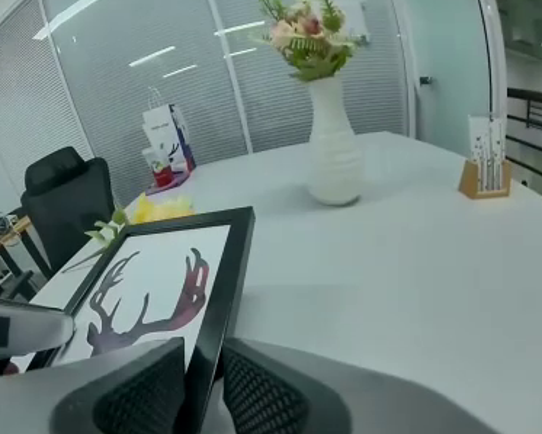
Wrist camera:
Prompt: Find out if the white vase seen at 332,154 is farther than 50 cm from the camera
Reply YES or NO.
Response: NO

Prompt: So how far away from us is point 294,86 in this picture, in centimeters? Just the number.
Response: 125.1

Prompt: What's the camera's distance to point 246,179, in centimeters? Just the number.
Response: 61.9

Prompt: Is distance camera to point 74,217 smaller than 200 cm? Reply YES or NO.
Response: YES

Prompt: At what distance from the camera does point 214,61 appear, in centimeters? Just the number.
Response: 113.2

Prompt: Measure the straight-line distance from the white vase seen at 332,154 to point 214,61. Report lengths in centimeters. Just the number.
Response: 119.4

